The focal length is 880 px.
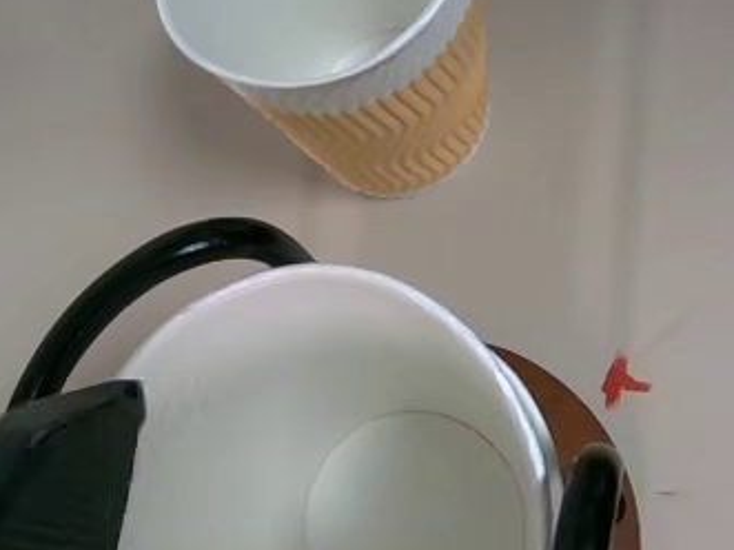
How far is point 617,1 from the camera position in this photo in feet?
0.83

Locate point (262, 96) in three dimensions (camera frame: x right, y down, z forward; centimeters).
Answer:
(-2.2, -3.8, 19.0)

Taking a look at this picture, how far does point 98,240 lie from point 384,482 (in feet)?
0.40

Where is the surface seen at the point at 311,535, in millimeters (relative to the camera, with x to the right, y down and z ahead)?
(-14, 65, 214)

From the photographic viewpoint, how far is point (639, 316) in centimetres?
22.9

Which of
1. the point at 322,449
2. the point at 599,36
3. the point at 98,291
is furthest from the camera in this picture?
the point at 599,36

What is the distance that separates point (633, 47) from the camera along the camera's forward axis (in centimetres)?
24.9

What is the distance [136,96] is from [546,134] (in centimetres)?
12.9

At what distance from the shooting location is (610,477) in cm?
11.5

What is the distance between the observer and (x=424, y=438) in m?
0.21

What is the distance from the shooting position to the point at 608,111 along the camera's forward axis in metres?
0.25

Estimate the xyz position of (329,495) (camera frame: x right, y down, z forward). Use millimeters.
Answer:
(-9, 56, 217)

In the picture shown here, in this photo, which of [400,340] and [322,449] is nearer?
[400,340]

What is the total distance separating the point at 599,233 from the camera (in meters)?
0.24

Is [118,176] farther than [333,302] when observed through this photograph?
Yes

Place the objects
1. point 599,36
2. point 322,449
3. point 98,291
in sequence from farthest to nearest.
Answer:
point 599,36 → point 322,449 → point 98,291

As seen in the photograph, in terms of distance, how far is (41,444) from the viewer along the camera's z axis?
74 millimetres

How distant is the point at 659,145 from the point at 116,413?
0.617 ft

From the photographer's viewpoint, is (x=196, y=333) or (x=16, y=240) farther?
(x=16, y=240)

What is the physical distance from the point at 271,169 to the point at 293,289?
127mm

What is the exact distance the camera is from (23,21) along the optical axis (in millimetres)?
302

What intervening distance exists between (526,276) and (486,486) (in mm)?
61

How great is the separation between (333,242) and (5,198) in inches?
4.46
